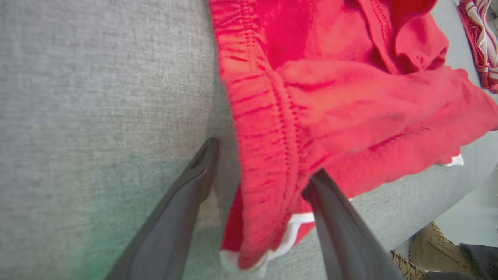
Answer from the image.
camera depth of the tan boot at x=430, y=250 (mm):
631
